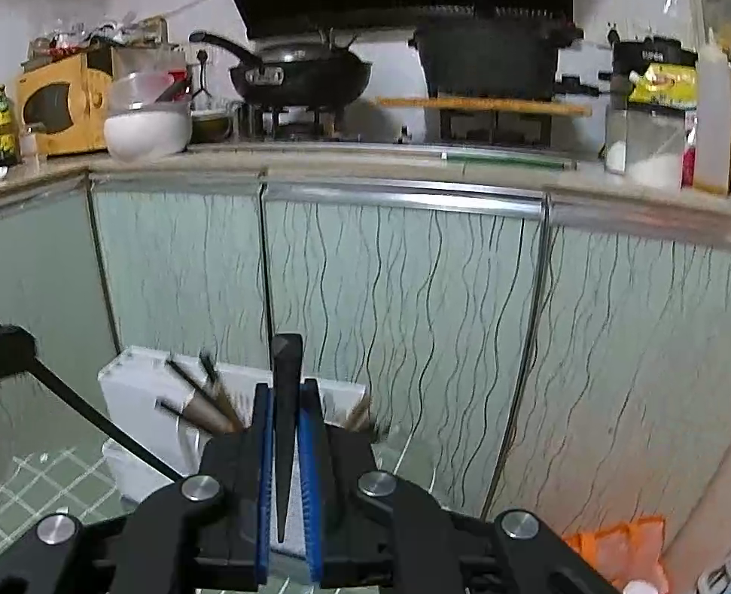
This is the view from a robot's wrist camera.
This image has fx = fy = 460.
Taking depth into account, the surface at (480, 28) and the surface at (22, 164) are 1.202 m apart.
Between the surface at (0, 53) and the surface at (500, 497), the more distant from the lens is the surface at (0, 53).
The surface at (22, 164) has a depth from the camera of 0.989 m.
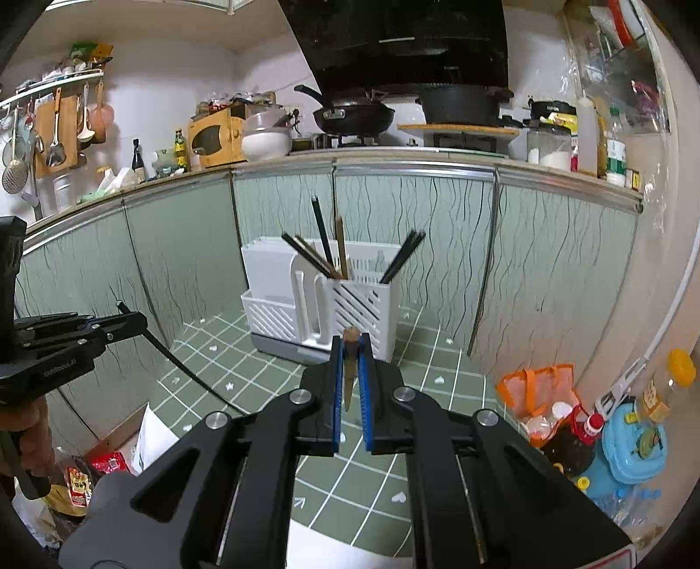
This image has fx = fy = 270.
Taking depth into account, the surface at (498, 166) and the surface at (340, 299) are 0.507 m apart.
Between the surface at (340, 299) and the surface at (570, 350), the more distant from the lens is the surface at (570, 350).
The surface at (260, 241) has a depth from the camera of 0.426 m.
